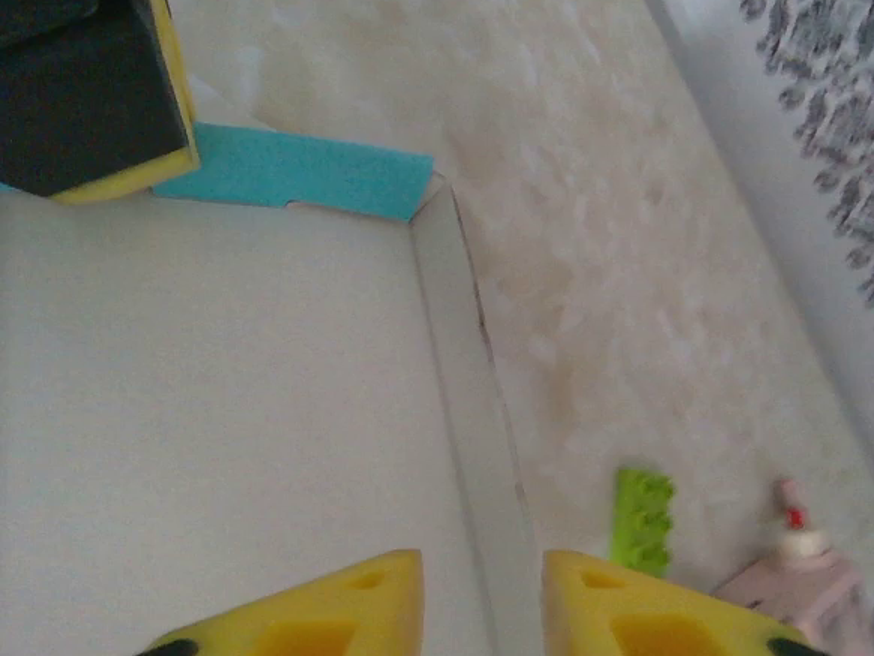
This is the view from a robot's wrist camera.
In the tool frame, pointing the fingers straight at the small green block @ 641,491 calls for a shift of 8 centimetres to the right and 11 centimetres down.
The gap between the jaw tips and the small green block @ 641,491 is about 21 centimetres.
